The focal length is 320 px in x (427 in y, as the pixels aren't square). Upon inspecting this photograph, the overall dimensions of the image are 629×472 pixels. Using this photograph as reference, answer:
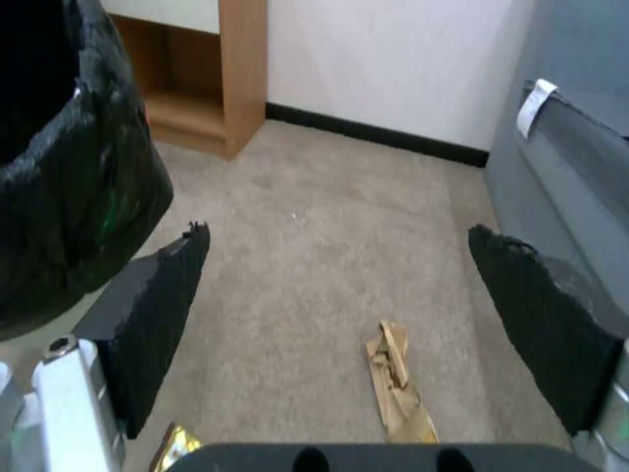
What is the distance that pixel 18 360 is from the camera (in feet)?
1.613

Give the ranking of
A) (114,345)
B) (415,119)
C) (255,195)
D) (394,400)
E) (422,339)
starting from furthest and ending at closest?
(415,119) > (255,195) > (422,339) > (394,400) > (114,345)

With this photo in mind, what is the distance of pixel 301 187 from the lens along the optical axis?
36.69 inches

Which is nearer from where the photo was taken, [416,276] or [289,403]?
[289,403]

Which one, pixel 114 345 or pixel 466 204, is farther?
pixel 466 204

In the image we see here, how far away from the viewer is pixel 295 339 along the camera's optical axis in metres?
0.577

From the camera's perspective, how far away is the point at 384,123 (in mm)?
1164

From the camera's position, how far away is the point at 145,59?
108.8 centimetres

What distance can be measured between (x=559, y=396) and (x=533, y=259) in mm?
28

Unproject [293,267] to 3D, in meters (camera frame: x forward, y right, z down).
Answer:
(0.703, -0.050, 0.049)

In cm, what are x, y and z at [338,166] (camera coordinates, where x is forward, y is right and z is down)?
(103.7, 7.2, -17.1)

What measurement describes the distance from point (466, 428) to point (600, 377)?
1.639 feet

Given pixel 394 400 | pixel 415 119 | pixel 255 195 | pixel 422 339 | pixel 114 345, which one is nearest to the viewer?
pixel 114 345

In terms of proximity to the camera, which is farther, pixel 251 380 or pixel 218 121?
pixel 218 121

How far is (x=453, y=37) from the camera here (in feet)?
3.310

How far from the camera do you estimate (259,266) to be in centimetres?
69.2

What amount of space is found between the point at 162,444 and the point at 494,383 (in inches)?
21.07

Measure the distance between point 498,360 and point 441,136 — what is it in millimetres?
710

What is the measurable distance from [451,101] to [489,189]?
0.259 metres

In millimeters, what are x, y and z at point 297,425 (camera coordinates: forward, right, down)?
(474, -28, 210)

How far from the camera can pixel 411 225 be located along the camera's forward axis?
0.858m

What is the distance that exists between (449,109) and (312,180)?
529 mm

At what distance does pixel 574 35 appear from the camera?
0.819m
